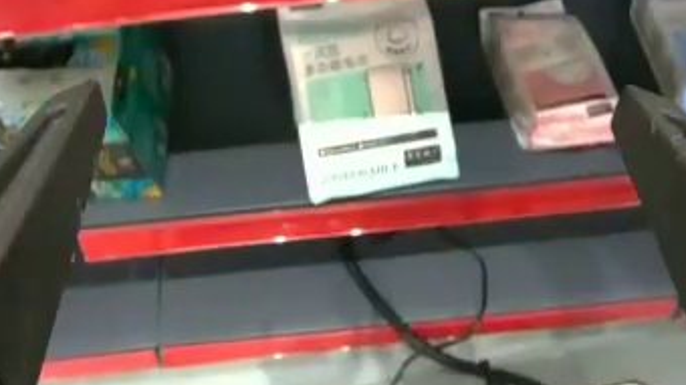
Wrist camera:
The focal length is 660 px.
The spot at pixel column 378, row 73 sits 30 inches from the camera.
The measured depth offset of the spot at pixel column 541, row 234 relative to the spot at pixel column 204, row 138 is 13 inches.
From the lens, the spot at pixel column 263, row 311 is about 46 inches away.
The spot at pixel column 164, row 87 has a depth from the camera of 33 inches.
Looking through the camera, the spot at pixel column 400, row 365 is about 50 inches away.
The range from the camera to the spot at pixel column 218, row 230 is 32 inches.
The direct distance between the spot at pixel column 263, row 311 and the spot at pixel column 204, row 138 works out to 16 inches.
